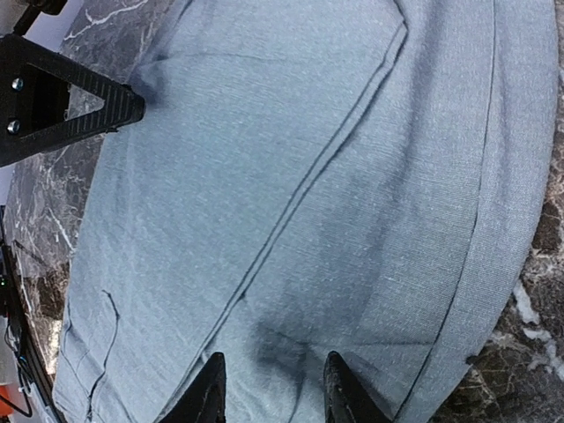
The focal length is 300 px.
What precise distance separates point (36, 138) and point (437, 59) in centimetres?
17.5

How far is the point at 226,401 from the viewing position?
114 millimetres

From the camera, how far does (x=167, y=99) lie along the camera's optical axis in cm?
15.1

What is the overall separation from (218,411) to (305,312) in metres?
0.05

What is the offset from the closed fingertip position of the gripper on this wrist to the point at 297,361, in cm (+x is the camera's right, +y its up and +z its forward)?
(0.8, -0.4, 1.0)

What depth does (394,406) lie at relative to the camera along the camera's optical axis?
0.08 metres

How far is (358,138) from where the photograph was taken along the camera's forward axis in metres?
0.10

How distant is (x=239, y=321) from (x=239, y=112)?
8.8 cm

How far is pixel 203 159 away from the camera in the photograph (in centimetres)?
13.4

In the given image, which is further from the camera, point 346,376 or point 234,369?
point 234,369

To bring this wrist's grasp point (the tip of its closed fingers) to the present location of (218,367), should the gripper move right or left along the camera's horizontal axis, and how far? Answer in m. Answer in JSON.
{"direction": "left", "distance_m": 0.017}

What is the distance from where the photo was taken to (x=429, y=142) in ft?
0.29

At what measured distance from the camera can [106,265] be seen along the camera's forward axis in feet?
0.57

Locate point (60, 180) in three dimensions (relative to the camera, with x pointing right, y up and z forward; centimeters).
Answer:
(-21.5, 3.2, 25.1)

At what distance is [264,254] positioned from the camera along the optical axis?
11.3cm

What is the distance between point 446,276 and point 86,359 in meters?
0.24

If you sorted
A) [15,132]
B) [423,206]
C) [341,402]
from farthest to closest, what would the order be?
1. [15,132]
2. [423,206]
3. [341,402]

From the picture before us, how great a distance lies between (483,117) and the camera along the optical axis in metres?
0.08

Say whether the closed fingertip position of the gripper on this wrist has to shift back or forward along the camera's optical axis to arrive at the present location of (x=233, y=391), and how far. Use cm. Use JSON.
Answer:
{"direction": "forward", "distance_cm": 1.9}

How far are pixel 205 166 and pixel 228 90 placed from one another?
3.6cm

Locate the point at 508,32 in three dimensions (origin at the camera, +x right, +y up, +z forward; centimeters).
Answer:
(8.5, 6.5, 7.2)

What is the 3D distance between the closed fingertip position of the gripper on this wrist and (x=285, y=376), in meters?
0.01

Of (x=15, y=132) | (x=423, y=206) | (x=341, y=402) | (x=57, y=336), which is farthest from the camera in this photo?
(x=57, y=336)

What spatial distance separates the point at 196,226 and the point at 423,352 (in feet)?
0.34

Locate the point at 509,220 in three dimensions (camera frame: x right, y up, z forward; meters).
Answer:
(0.071, -0.003, 0.072)

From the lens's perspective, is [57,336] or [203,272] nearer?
[203,272]
